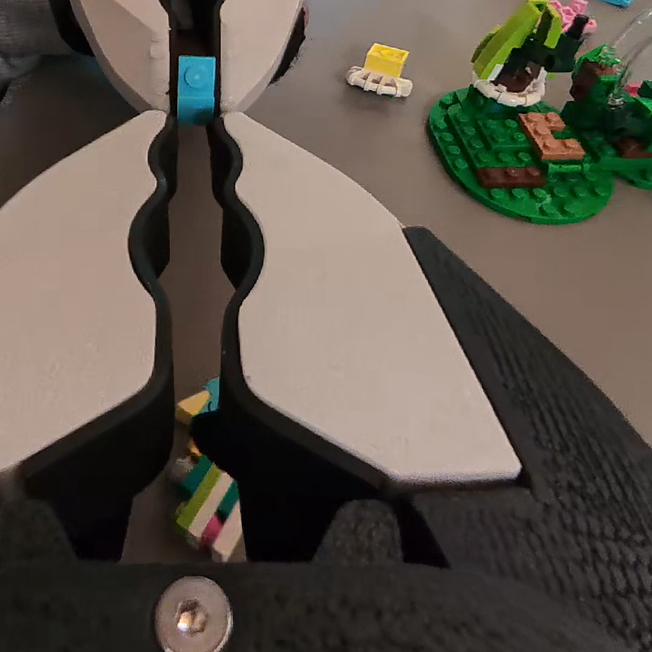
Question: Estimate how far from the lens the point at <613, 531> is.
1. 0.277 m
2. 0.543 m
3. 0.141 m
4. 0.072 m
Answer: 4

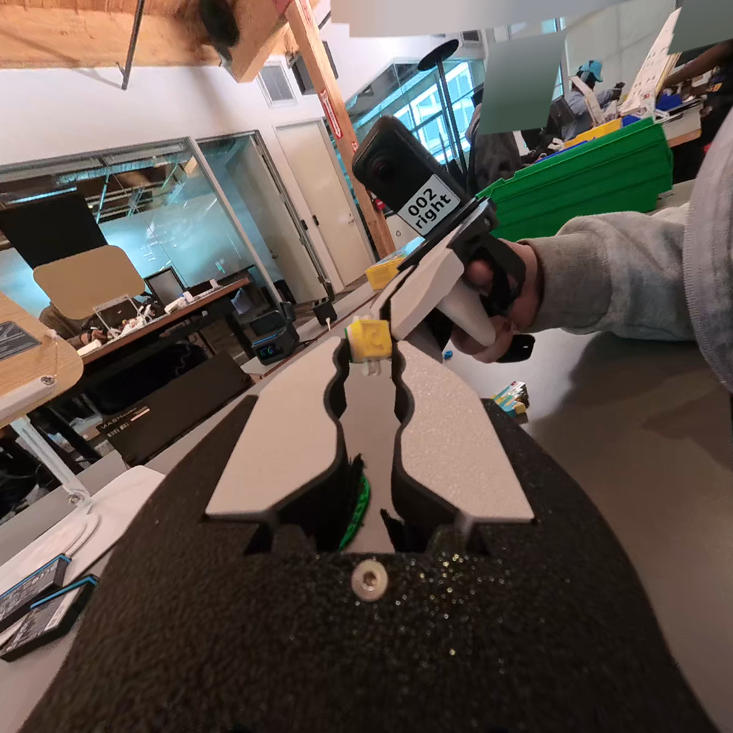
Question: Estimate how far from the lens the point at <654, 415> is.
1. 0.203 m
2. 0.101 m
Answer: 1

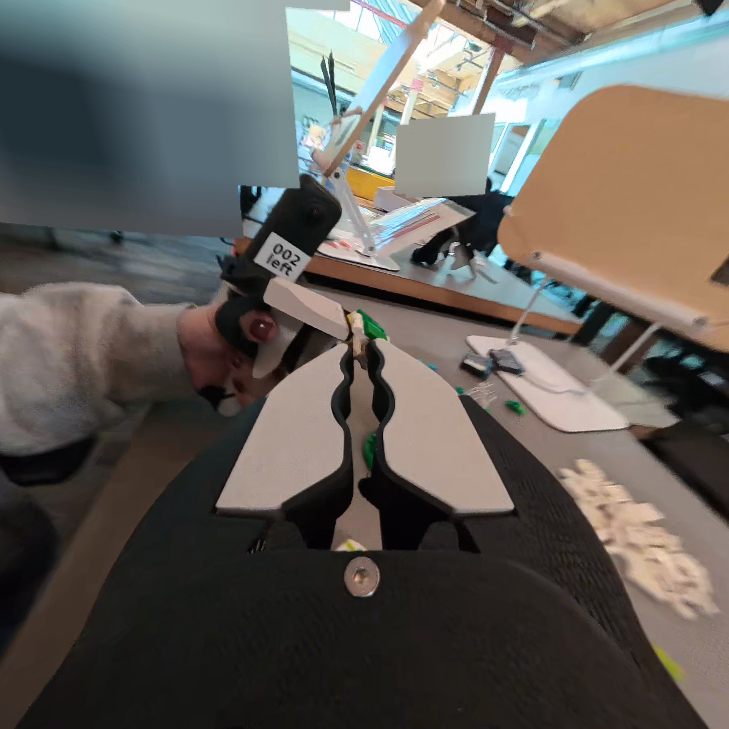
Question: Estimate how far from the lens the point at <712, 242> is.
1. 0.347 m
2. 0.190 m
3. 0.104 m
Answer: 1

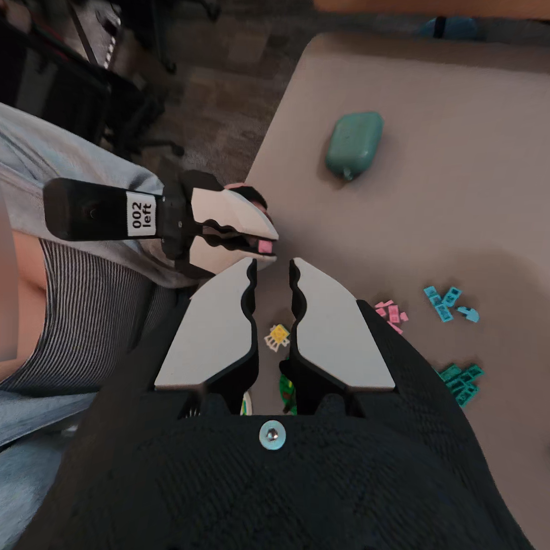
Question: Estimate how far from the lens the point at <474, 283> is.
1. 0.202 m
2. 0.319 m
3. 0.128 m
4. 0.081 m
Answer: 1

